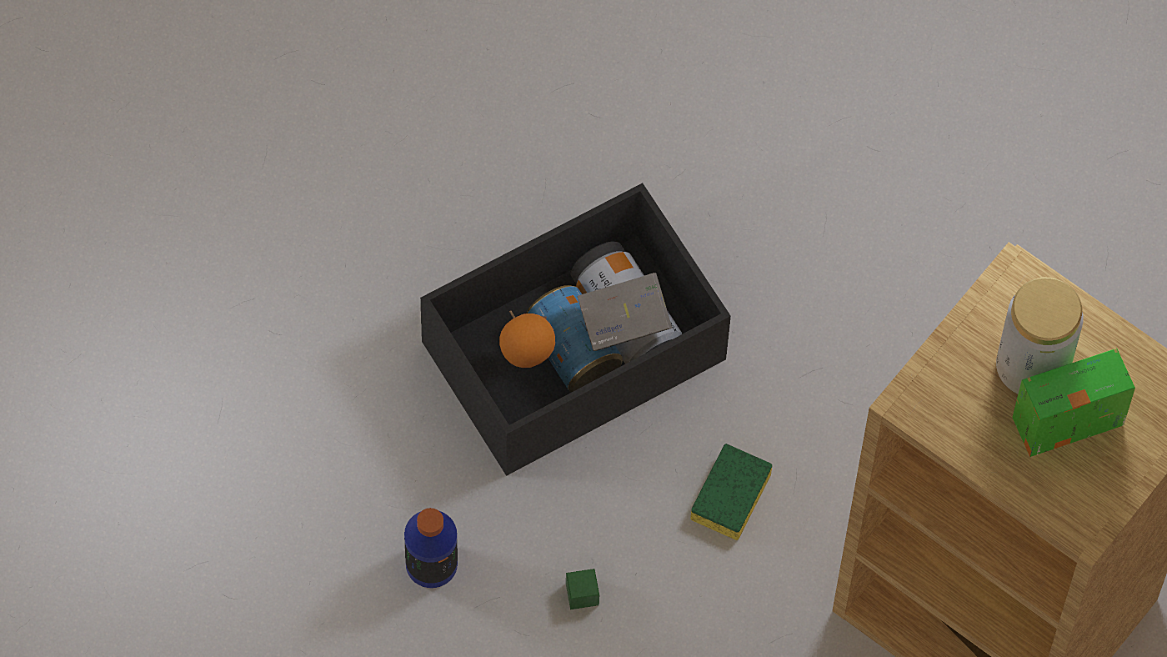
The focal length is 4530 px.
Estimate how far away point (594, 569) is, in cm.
520.7
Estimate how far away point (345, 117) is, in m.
5.489
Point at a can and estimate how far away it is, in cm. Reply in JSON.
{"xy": [573, 339], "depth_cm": 528.3}
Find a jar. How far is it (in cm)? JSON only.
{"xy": [1039, 330], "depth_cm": 459.7}
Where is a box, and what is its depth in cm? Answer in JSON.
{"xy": [1073, 402], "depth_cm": 461.3}
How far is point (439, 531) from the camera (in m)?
5.126
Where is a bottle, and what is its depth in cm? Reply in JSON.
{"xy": [431, 548], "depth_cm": 513.9}
